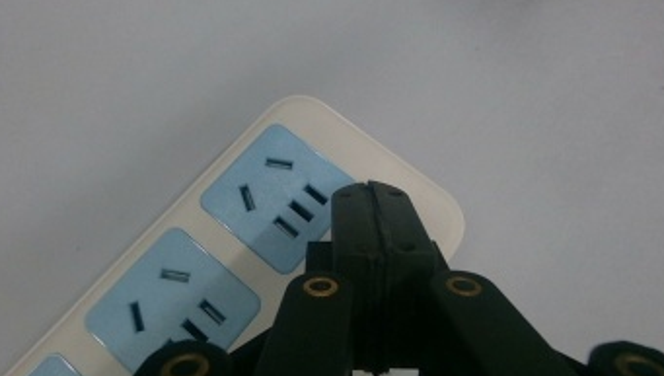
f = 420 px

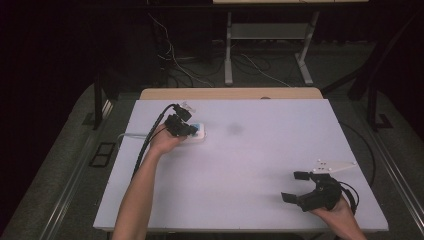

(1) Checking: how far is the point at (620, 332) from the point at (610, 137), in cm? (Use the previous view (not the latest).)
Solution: roughly 7.3 cm
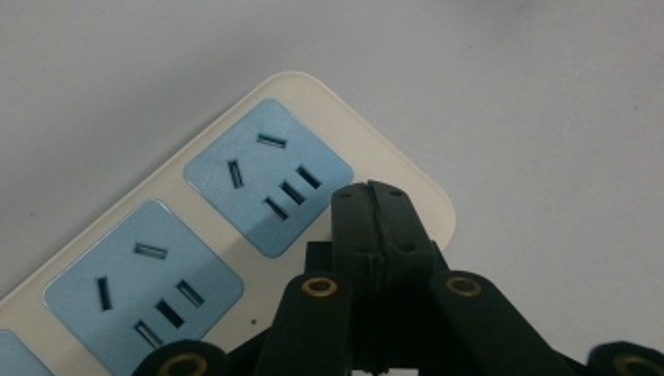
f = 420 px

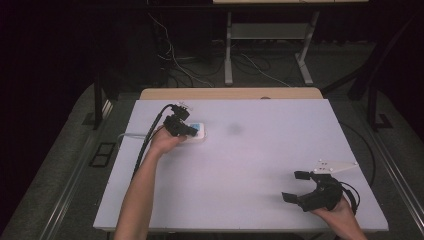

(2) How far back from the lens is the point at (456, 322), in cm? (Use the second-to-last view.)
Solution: roughly 6.3 cm
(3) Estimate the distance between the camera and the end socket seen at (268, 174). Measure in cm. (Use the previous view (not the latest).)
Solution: roughly 11.3 cm
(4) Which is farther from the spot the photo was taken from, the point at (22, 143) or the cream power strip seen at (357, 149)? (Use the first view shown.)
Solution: the point at (22, 143)
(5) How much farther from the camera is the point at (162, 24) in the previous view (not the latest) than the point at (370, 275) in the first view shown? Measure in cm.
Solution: 7.8 cm
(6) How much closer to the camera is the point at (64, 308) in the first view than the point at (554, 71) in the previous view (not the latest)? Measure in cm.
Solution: 4.3 cm
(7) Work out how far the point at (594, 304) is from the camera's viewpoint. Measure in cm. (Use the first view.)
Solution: roughly 14.2 cm
